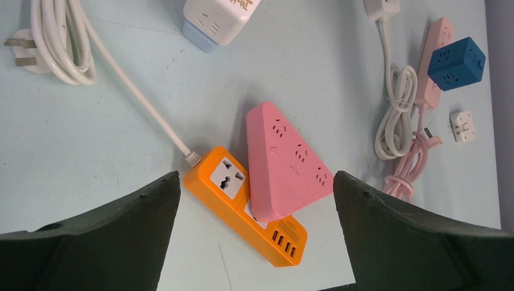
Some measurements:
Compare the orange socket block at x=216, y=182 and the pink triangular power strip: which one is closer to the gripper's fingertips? The orange socket block
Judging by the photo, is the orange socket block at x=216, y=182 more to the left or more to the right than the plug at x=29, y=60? Right
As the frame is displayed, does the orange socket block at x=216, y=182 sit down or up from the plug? Down
